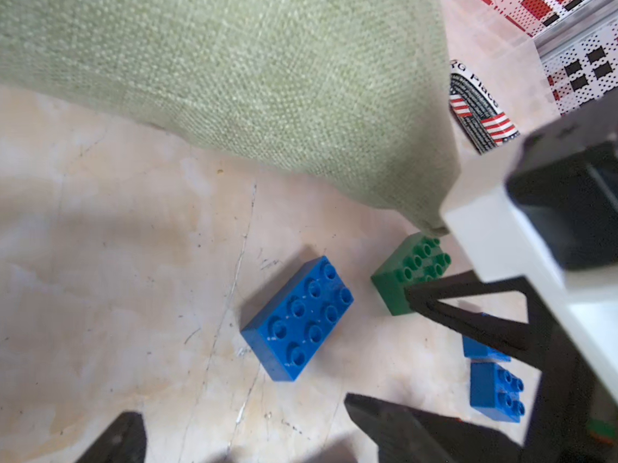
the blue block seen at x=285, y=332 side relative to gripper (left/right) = right
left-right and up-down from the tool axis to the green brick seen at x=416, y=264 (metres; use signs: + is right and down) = (0.112, 0.056)
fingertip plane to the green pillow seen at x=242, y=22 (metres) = 0.060
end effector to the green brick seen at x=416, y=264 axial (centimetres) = 15.9
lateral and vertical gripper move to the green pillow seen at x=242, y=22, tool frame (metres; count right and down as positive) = (-0.005, -0.088)
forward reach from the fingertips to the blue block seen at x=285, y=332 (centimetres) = 8.2
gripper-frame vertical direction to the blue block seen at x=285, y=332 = down
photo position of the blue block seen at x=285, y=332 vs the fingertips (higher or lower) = higher
